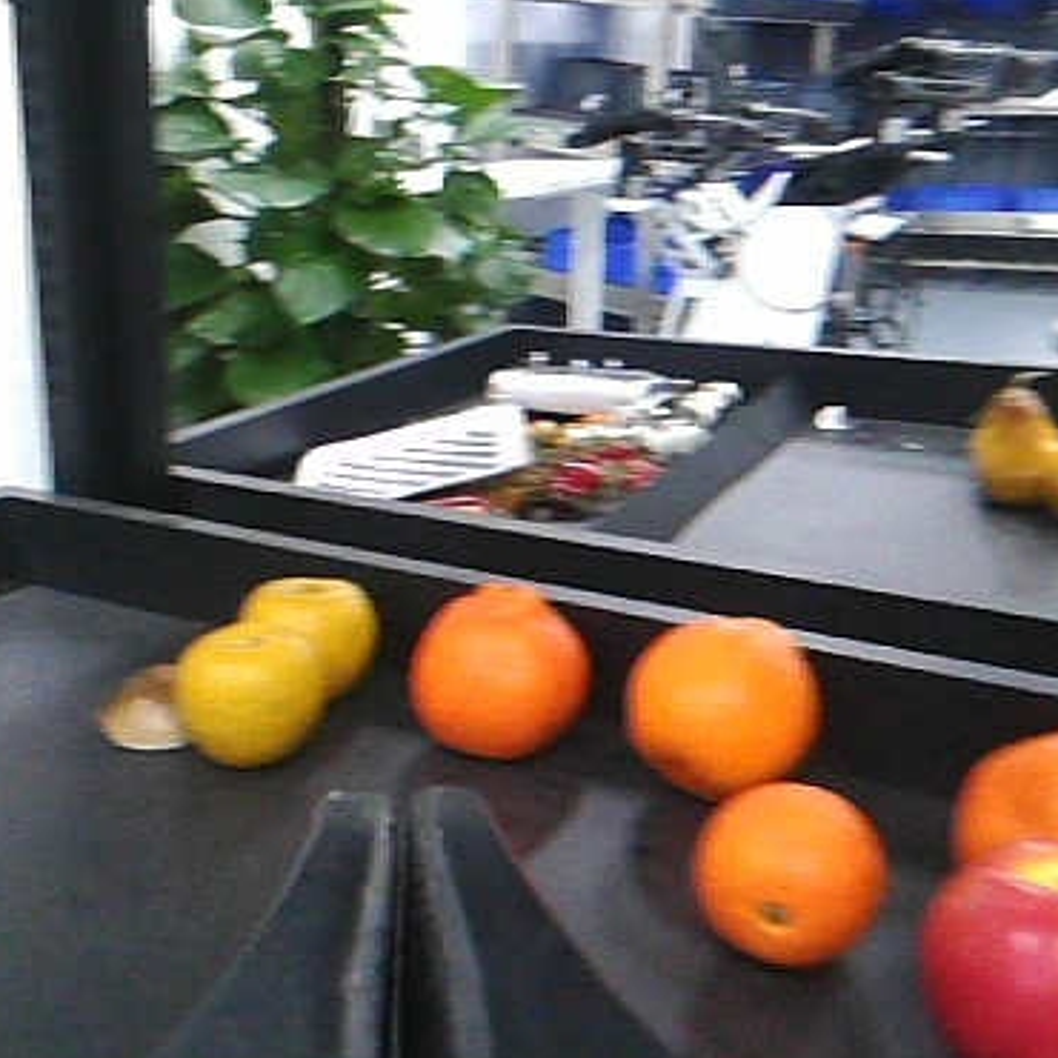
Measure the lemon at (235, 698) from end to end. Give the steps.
Real size ≈ 7.9 cm
Edge pixels: (180, 714), (323, 673)
Apparent size = √((323 - 180)² + (714 - 673)²) = 149 px
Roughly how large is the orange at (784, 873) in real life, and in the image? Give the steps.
Real size ≈ 7.8 cm
Edge pixels: (693, 873), (887, 873)
Apparent size = 887 - 693 = 194 px
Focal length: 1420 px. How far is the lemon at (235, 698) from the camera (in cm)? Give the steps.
Distance = focal length × real size / apparent size = 1420 × 7.9 / 149 = 75.3 cm
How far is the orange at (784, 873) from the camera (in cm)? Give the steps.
Distance = focal length × real size / apparent size = 1420 × 7.8 / 194 = 57.1 cm
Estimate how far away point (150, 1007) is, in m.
0.58
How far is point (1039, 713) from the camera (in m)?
0.70
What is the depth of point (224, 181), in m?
2.41
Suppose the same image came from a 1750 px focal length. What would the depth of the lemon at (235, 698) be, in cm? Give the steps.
Distance = focal length × real size / apparent size = 1750 × 7.9 / 149 = 92.8 cm
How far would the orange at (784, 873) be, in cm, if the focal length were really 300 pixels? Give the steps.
Distance = focal length × real size / apparent size = 300 × 7.8 / 194 = 12.1 cm
